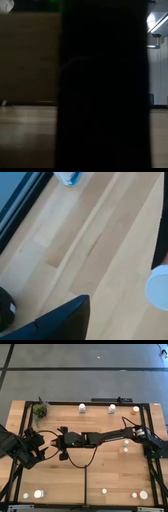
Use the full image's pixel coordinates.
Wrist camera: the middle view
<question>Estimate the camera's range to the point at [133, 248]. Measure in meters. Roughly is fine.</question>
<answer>0.38 m</answer>
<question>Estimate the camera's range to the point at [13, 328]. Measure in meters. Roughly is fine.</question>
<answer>0.43 m</answer>
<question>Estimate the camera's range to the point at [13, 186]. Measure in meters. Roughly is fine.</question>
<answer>2.07 m</answer>
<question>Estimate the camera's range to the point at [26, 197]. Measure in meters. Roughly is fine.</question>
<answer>0.53 m</answer>
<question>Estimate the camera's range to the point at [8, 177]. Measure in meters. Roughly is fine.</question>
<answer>2.15 m</answer>
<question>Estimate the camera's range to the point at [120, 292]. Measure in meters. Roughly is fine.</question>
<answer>0.36 m</answer>
